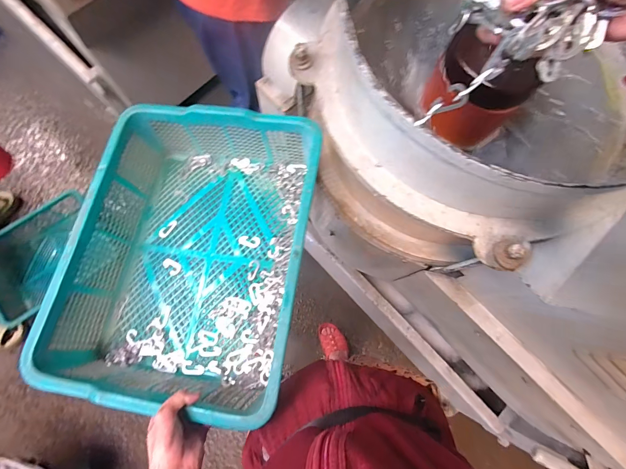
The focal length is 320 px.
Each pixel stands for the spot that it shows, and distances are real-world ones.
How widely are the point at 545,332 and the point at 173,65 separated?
4.399 ft

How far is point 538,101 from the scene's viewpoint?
1.906 ft

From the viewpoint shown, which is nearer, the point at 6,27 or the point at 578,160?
the point at 578,160

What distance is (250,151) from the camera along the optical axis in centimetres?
64.8

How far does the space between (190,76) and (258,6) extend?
0.600 meters

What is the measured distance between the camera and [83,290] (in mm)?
537

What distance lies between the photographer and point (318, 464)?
254 millimetres

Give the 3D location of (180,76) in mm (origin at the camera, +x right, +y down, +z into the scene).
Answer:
(-503, -600, 1218)

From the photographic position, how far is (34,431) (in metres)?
1.226

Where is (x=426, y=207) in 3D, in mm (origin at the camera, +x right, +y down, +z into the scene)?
(161, -38, 457)

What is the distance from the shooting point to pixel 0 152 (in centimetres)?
109.6

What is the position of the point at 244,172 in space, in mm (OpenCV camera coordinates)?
(-140, -127, 658)

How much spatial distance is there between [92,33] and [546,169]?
119.2 cm

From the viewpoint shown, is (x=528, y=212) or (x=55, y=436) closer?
(x=528, y=212)

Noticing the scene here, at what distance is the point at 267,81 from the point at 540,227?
70.5cm

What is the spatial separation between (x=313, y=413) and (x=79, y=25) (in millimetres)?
1135

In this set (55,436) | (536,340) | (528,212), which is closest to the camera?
(528,212)

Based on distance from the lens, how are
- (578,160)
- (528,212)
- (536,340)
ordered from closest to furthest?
(528,212)
(578,160)
(536,340)

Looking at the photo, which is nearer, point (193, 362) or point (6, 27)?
point (193, 362)

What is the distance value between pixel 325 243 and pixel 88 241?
638 millimetres

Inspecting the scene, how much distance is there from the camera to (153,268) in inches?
23.98

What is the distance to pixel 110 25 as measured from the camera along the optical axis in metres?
0.938

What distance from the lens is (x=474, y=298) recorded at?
2.052 feet
